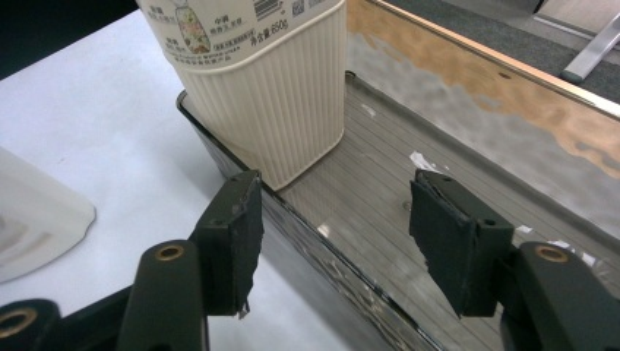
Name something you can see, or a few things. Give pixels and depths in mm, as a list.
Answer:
- cream bottle [271, 88]: 161 mm

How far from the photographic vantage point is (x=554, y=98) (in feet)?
0.572

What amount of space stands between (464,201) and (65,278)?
257 mm

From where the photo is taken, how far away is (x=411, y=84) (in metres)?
0.248

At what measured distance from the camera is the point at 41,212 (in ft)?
0.646

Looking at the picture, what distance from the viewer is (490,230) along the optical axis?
0.070 m

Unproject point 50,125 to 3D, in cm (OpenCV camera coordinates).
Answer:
(-24.2, -4.7, 29.5)

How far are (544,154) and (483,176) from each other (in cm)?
4.0

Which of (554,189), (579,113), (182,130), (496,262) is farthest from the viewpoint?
(182,130)

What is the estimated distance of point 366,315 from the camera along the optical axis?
17.5 cm

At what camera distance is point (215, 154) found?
8.05 inches

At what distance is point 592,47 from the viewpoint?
3.692 feet

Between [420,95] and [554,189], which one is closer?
[554,189]

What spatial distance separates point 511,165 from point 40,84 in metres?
0.443

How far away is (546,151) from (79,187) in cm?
34.0

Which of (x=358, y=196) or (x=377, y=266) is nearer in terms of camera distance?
(x=377, y=266)

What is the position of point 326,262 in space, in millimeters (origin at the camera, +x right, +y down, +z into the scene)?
(9, 44, 159)

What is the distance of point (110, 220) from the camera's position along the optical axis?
0.779 feet
